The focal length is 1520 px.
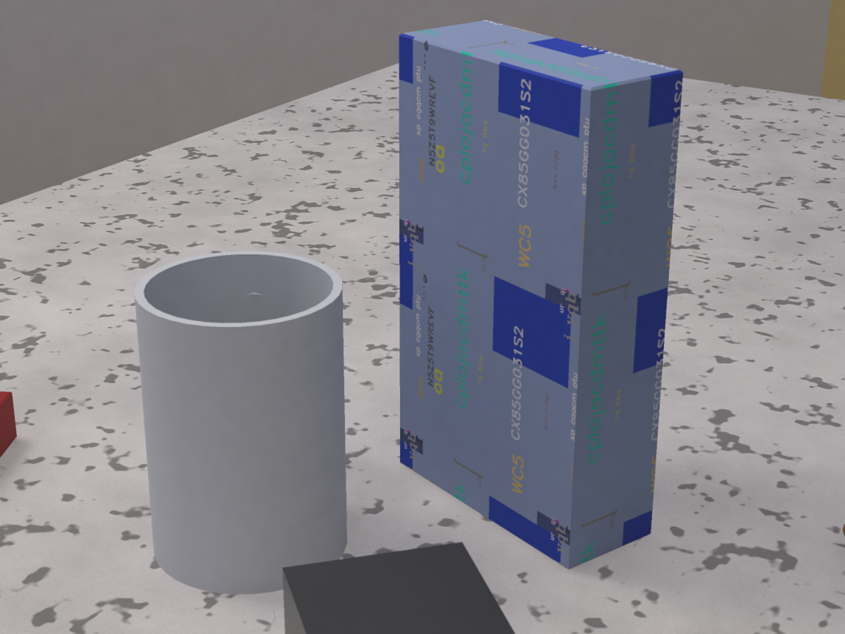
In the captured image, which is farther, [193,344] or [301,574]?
[193,344]

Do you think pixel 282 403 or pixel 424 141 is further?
pixel 424 141

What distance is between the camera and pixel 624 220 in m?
0.476

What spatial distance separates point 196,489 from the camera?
48.7 cm

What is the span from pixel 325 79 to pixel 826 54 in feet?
3.558

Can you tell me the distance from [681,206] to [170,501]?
460mm

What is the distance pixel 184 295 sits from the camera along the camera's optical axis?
1.700 feet

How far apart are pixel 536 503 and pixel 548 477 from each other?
0.045 feet

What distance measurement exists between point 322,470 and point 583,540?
9.2cm

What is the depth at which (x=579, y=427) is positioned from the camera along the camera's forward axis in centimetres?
49.3

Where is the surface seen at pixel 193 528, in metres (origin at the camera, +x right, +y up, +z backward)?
(-0.075, -0.069, -0.494)

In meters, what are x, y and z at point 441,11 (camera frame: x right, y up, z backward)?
(0.042, 0.663, -3.291)

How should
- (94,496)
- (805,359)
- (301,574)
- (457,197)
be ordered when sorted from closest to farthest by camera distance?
(301,574), (457,197), (94,496), (805,359)

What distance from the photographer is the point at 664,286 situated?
0.497m

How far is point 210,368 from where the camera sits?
469 millimetres

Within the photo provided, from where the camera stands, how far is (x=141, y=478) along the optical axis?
22.53 inches

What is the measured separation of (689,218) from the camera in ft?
2.802

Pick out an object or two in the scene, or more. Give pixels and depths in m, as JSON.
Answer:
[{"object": "mug", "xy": [243, 417], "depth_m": 0.475}]
